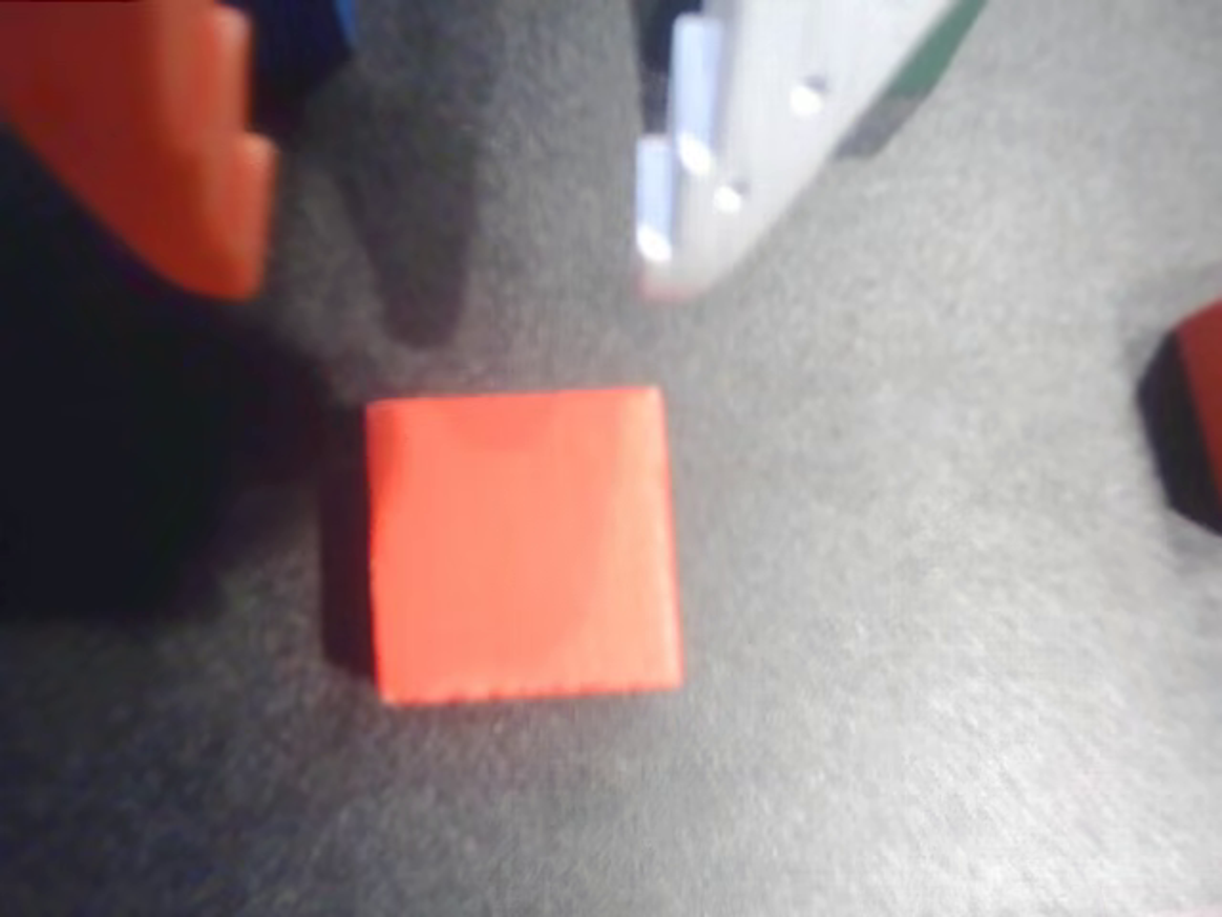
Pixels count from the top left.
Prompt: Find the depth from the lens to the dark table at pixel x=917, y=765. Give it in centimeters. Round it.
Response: 16 centimeters

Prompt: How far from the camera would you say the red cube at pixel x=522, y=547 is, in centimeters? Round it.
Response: 13 centimeters

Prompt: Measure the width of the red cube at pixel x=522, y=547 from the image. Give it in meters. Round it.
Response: 0.03 meters

